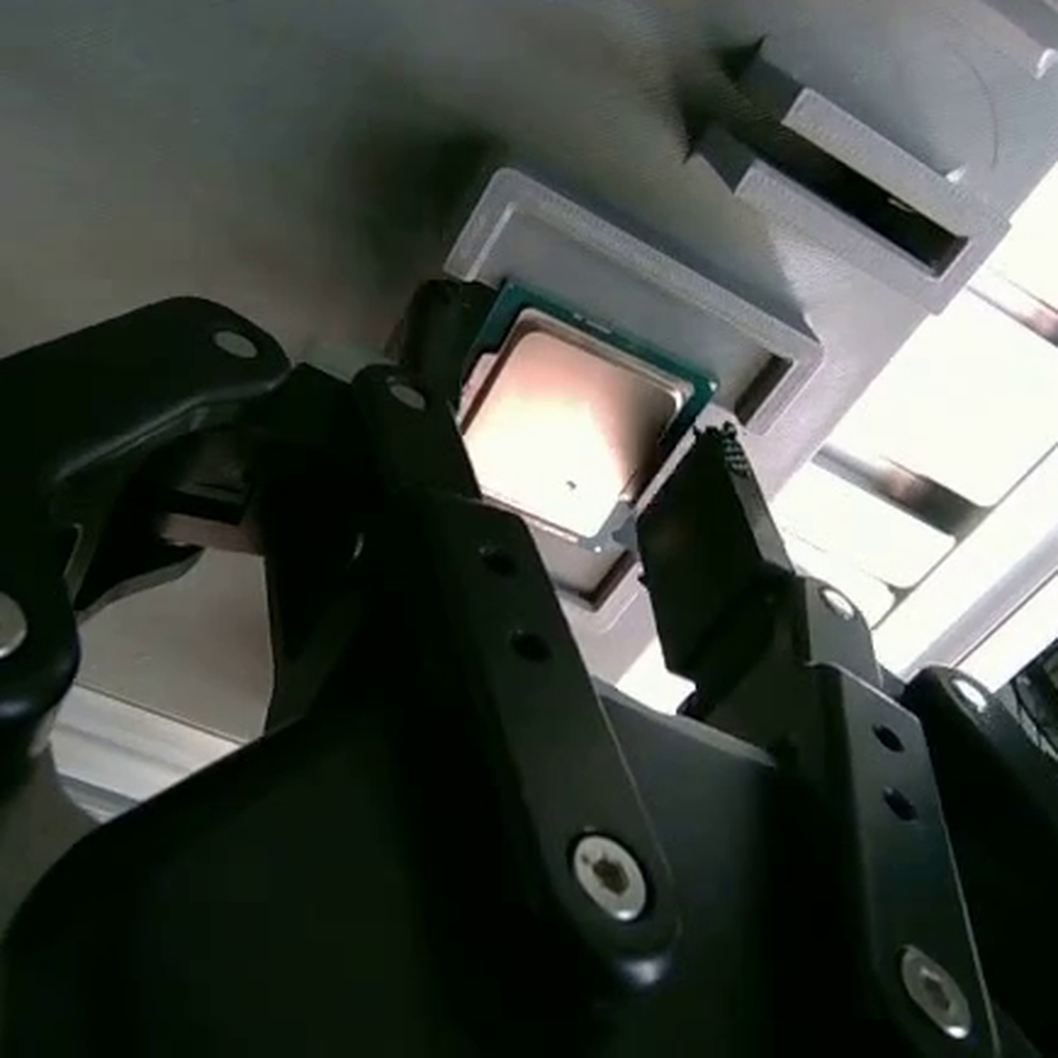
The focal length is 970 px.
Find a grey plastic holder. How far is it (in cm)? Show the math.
Position in the image: (828, 176)
Edge pixels: (764, 137), (973, 271)
Size in pixels = sqrt((973 - 764)^2 + (271 - 137)^2) = 248 px
Actual size ≈ 3.4 cm
Distance from the camera = focal length * actual size / size in pixels = 970 * 3.4 / 248 = 13.3 cm
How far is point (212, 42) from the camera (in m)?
0.134
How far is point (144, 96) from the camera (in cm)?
13.8
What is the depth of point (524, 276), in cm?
14.2
